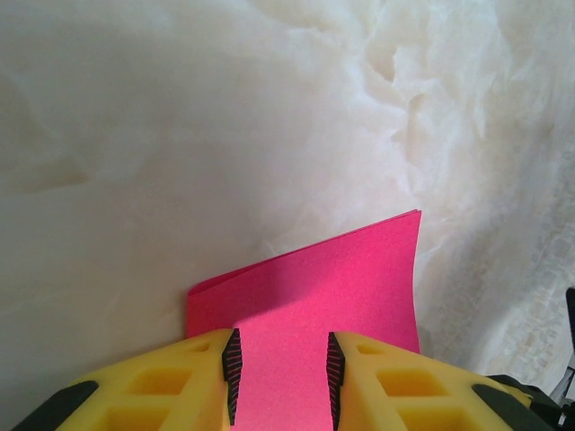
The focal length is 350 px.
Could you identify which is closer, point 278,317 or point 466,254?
point 278,317

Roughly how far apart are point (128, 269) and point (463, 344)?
20.6cm

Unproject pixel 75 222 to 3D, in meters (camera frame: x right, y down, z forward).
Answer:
(-0.037, 0.001, 0.063)

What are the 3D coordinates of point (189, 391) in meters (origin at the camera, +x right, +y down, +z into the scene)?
(-0.016, 0.031, 0.062)

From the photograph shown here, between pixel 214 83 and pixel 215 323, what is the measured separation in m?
0.056

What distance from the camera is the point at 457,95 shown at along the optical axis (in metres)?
0.128

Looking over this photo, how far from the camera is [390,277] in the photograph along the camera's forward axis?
13.3 centimetres

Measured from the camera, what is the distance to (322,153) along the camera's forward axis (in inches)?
3.75

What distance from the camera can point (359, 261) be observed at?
0.118m

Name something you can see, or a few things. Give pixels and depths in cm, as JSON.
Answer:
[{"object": "paper", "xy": [332, 278], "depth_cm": 11.2}]

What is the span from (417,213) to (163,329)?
9.8 centimetres

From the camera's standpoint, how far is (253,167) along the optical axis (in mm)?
83

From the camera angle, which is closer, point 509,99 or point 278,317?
point 278,317

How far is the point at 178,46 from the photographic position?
2.56 inches

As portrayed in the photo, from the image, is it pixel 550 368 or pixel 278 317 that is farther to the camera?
pixel 550 368

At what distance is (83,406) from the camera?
0.057 m

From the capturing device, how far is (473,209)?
164mm

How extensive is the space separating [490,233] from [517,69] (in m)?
0.080
